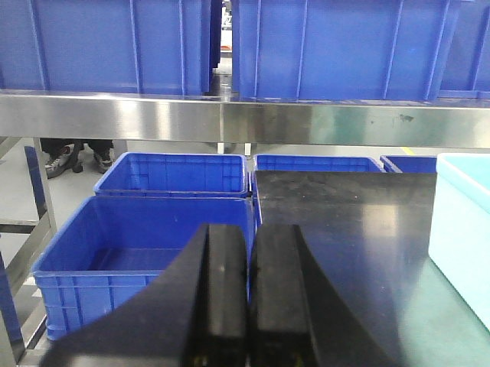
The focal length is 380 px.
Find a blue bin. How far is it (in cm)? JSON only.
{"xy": [118, 242], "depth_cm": 115.9}
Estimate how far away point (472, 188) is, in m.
0.292
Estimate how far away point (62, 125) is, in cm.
52.5
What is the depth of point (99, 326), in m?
0.065
